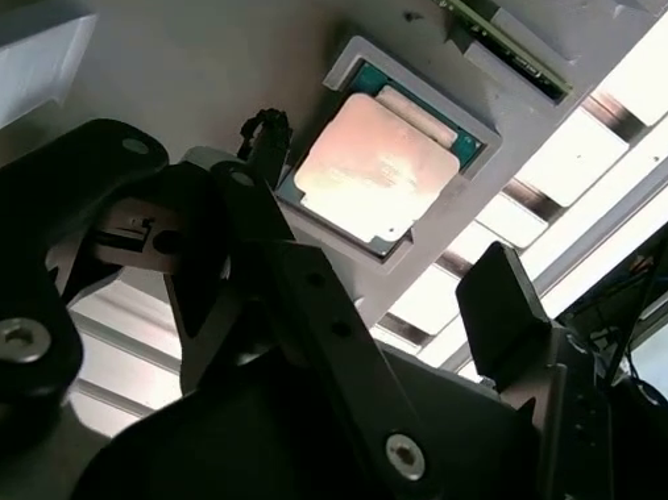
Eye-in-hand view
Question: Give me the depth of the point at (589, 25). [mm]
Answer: It's 152 mm away.

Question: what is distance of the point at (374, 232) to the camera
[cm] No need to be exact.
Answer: The point at (374, 232) sits about 18 cm away.

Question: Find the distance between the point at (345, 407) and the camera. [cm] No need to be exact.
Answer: 7 cm, roughly.

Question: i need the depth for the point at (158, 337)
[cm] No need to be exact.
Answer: 24 cm or so.

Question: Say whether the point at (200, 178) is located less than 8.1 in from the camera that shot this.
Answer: yes

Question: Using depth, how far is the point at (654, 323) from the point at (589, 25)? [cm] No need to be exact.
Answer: Roughly 118 cm in a straight line.

